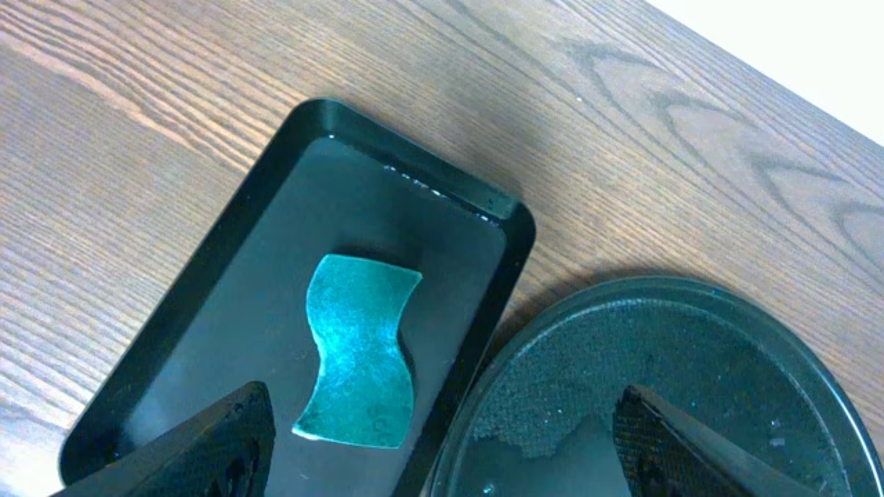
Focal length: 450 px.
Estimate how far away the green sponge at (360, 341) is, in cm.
27.6
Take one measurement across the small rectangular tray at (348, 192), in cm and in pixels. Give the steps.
Real span ~ 19.3 cm
Edge pixels: (177, 278), (447, 427)
Span in the image = sqrt((447 - 177)**2 + (427 - 278)**2) = 308 px
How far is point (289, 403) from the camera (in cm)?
29.5
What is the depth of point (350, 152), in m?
0.340
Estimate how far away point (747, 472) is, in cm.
6.0
